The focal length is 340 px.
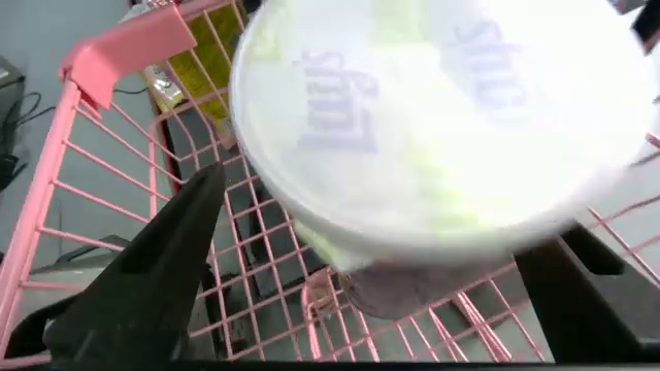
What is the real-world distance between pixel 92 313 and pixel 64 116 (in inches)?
6.88

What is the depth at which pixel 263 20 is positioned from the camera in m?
0.082

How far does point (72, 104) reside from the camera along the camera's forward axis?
0.204m

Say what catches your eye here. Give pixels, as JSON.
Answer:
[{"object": "white plastic lid", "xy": [443, 123]}]

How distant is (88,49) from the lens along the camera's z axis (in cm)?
22.3

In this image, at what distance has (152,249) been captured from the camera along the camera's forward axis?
0.086 m

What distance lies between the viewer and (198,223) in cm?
10.0

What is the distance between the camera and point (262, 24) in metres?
0.082

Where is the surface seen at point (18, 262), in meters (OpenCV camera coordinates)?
(-0.130, 0.032, 0.144)

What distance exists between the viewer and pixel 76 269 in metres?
0.732

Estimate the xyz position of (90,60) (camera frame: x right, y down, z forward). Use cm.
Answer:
(-15.7, -8.4, 22.5)

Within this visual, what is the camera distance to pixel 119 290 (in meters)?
0.074
